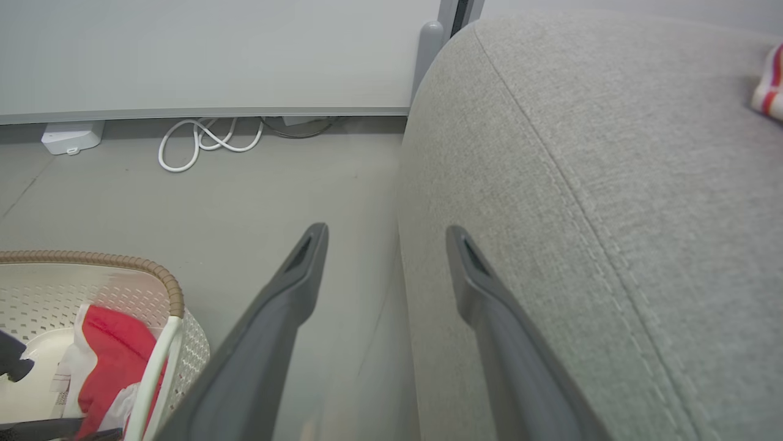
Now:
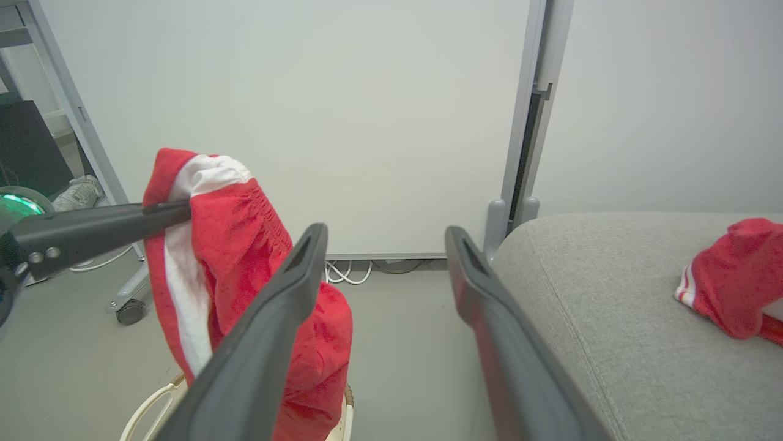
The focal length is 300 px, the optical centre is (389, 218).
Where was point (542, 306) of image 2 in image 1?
[492, 135]
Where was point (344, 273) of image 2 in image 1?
[222, 137]
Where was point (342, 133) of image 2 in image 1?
out of view
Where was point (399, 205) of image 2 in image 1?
[285, 23]
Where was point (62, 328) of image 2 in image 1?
out of view
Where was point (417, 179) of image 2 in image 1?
out of view
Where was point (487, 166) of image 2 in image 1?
out of view
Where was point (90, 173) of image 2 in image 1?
out of view
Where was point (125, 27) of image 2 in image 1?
out of view
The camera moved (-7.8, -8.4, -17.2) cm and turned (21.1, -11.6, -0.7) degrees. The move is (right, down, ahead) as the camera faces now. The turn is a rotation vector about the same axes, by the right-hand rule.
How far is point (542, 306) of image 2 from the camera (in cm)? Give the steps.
Same point in image 1: (492, 135)
Lens distortion: small
With the camera's turn undone = (492, 135) rotated by (-21.1, 11.6, 0.7) degrees = (562, 247)
Parallax in y = 247 - 306 = -59 px
Pixels from centre = 247 - 218 = 29 px
Depth = (focal length * move down - pixels from centre * move ahead) / parallax = (300 * (-8.4) - 29 * (-17.2)) / (-59) = (-2520 - (-498.8)) / (-59) = -2021.2 / (-59) = 34.3 cm
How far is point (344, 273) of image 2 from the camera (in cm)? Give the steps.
Same point in image 1: (222, 137)
Lens distortion: small
With the camera's turn undone = (222, 137) rotated by (-21.1, 11.6, 0.7) degrees = (298, 250)
Parallax in x = 298 - 344 = -46 px
Pixels from centre = 298 - 389 = -91 px
Depth = (focal length * move right - pixels from centre * move ahead) / parallax = (300 * (-7.8) - (-91) * (-17.2)) / (-46) = (-2340 - 1565.2) / (-46) = -3905.2 / (-46) = 84.9 cm
